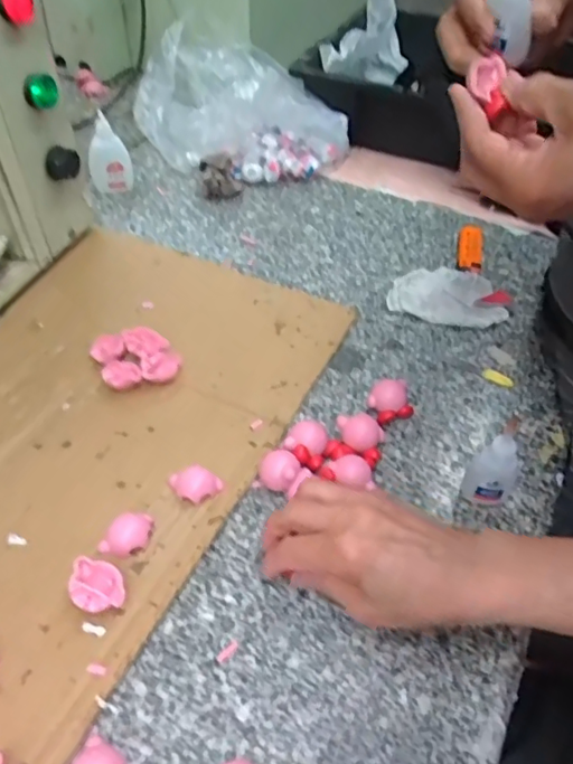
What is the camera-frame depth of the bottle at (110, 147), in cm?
70.4
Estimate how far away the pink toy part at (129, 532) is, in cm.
41.2
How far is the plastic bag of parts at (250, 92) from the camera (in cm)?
79.1
